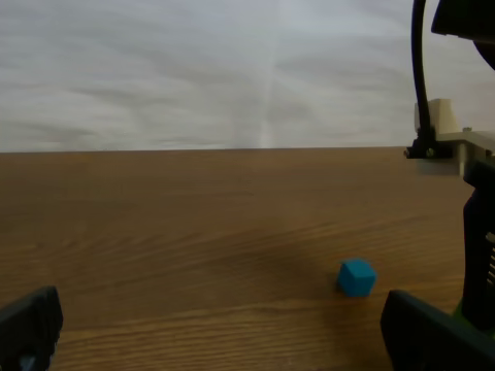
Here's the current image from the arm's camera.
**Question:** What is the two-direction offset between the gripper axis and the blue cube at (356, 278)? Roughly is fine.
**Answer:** 13 cm to the right / 16 cm down

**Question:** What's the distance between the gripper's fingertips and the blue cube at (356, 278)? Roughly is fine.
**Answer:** roughly 28 cm

